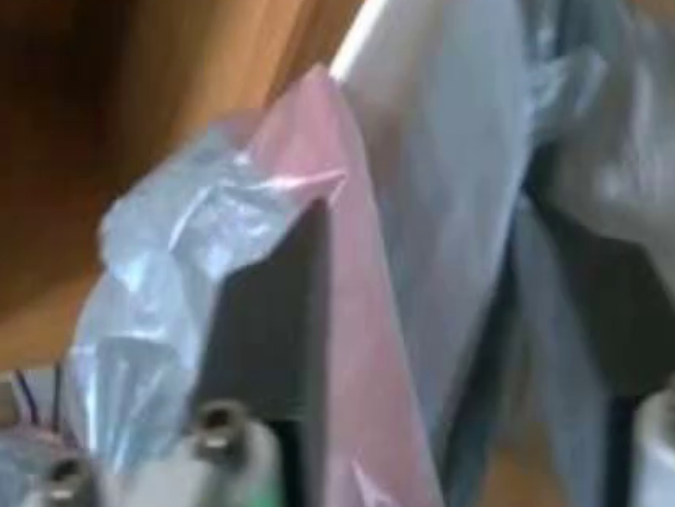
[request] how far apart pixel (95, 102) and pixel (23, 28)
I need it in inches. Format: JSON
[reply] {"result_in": 3.8}
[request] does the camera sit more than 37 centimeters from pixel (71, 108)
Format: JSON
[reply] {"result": true}
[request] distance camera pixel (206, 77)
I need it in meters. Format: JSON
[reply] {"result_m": 0.626}
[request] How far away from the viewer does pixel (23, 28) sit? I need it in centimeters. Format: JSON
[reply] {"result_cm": 77.9}
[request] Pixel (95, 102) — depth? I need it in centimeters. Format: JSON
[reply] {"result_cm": 76.2}
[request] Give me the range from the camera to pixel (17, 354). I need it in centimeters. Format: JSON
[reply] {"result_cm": 57.9}
